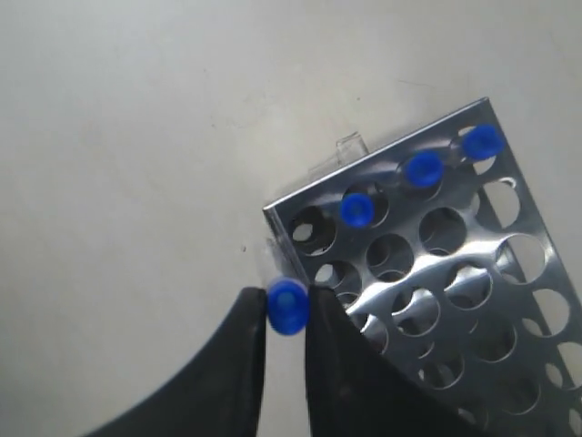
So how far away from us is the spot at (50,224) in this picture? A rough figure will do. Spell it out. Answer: twenty-seven centimetres
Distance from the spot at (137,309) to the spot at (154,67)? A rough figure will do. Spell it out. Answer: fifteen centimetres
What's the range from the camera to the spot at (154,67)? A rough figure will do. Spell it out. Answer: twenty-seven centimetres
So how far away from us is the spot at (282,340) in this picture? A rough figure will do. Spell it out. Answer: twenty-eight centimetres
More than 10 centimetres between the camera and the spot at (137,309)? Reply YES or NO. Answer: YES
